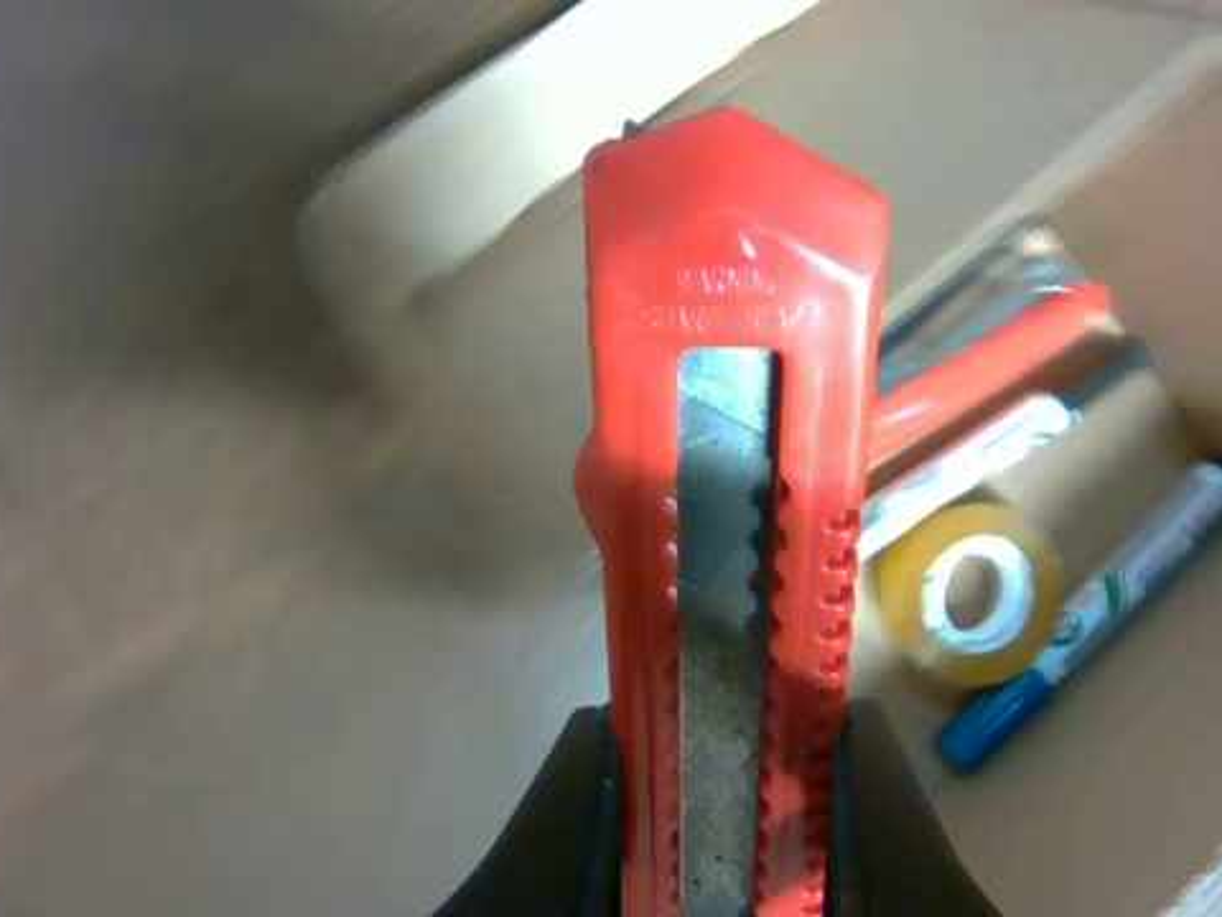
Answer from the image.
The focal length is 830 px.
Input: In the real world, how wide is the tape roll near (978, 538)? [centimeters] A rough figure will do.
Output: 6 centimeters
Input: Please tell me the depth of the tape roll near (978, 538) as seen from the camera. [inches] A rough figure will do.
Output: 10 inches
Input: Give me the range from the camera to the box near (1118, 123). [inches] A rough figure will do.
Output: 7 inches
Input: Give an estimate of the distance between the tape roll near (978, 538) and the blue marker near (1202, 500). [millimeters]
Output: 81 millimeters
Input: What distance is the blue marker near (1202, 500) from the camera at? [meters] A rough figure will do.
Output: 0.27 meters
